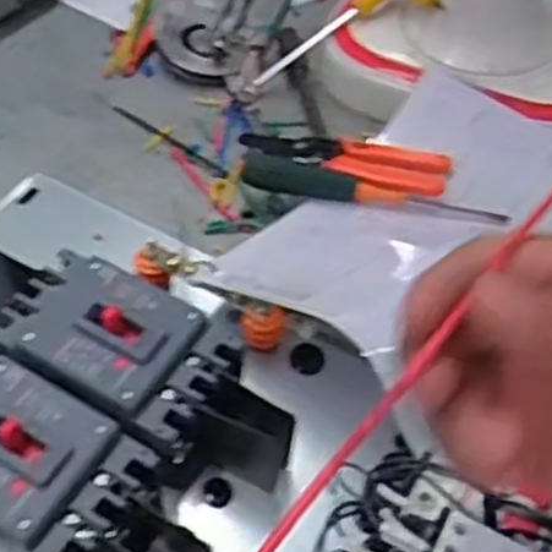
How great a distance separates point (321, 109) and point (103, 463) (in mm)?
384

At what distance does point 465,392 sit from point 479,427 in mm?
12

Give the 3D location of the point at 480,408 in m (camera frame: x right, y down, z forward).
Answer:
(0.060, 0.039, 0.274)

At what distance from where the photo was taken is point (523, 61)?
0.694 meters

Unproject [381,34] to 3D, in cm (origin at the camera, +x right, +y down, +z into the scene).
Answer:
(8.5, -19.5, 72.1)

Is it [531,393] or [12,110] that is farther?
[12,110]

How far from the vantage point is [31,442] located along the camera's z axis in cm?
44.4

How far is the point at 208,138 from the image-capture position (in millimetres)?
698

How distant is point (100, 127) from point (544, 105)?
340mm

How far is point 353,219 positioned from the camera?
629 mm

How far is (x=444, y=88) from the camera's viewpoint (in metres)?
0.686

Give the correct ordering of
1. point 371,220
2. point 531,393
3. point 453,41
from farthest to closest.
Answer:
point 453,41 > point 371,220 > point 531,393

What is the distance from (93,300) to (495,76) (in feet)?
1.213

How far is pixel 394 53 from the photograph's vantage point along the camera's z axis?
719 millimetres

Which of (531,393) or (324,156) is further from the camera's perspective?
(324,156)

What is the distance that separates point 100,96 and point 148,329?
307mm

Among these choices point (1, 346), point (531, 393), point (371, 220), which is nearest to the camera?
point (531, 393)

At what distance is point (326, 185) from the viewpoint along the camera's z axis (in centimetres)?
63.7

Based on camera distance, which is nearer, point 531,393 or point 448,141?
point 531,393

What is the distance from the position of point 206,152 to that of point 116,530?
323 mm

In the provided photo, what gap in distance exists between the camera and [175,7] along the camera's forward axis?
30.80 inches

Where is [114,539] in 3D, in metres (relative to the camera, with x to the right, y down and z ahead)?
(-0.083, 0.135, 0.462)

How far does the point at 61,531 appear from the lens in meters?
0.431
